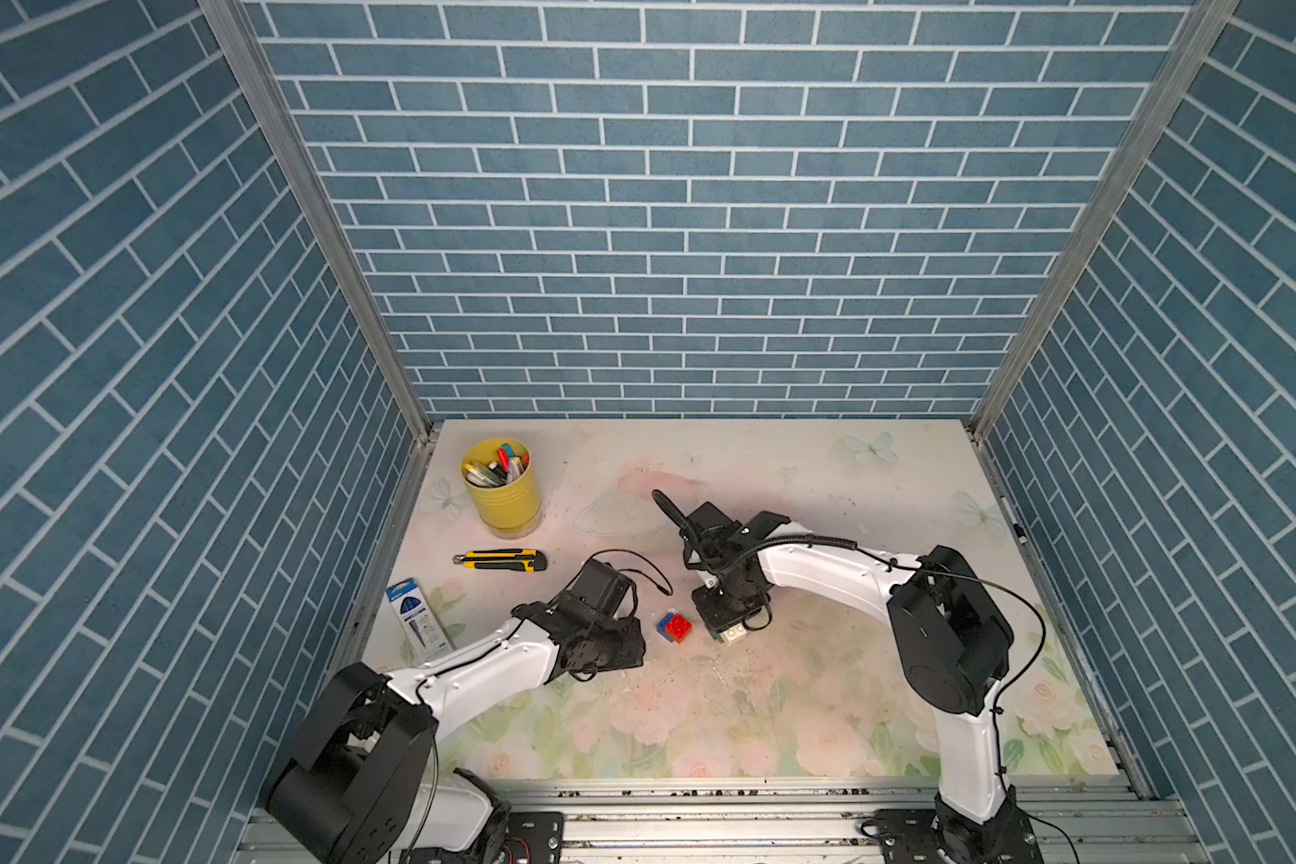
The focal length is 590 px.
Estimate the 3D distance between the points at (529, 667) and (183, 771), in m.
0.442
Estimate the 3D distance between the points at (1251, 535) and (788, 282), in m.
0.708
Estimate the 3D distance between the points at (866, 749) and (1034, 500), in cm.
59.2
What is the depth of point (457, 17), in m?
0.731
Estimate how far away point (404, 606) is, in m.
0.956
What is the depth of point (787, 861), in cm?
74.5
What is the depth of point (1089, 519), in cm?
94.6
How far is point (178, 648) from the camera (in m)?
0.659
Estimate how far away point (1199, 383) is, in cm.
74.8
